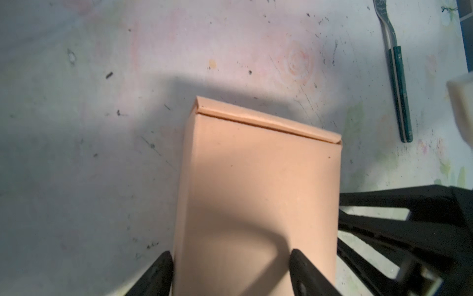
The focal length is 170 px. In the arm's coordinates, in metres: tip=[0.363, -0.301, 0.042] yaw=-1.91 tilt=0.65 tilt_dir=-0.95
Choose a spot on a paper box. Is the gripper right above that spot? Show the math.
Paper box: at (255, 192)
Spot straight below the gripper: (228, 258)
Offset right in the image ~ 0.011 m
Offset up in the image ~ 0.035 m
Image right, in the arm's axes = (cos(yaw), sin(yaw)) = (cos(-1.91), sin(-1.91)) = (-0.333, -0.943)
Image up, in the arm's axes = (-sin(yaw), cos(yaw)) = (0.943, -0.333)
Move = offset right * image right + offset up * image up = 0.011 * (-0.333, -0.943) + 0.035 * (0.943, -0.333) = (0.029, -0.022) m
New position = tip + move = (0.363, -0.301) + (0.029, -0.022) = (0.392, -0.323) m
Length of the move = sqrt(0.029**2 + (-0.022)**2) = 0.036 m
Lined up (within 0.02 m)? 0.036 >= 0.02, so no
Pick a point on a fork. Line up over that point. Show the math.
Fork: at (398, 89)
Spot straight below the gripper: (228, 258)
Offset right in the image ~ 0.252 m
Offset up in the image ~ 0.146 m
Image right, in the arm's axes = (cos(yaw), sin(yaw)) = (cos(-1.91), sin(-1.91)) = (-0.333, -0.943)
Image up, in the arm's axes = (-sin(yaw), cos(yaw)) = (0.943, -0.333)
Move = offset right * image right + offset up * image up = 0.252 * (-0.333, -0.943) + 0.146 * (0.943, -0.333) = (0.054, -0.286) m
New position = tip + move = (0.363, -0.301) + (0.054, -0.286) = (0.417, -0.587) m
Length of the move = sqrt(0.054**2 + (-0.286)**2) = 0.291 m
Lined up before the move (within 0.02 m)? 0.291 >= 0.02, so no
